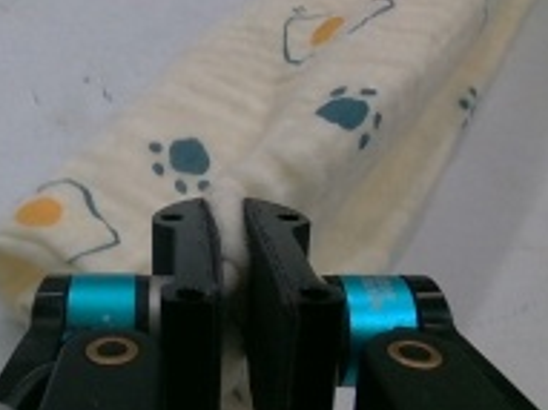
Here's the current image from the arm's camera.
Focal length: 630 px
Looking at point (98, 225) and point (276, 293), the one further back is point (98, 225).
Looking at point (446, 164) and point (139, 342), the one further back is point (446, 164).
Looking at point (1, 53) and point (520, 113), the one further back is point (520, 113).
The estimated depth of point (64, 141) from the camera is 16.7 cm.
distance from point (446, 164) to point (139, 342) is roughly 13.7 cm
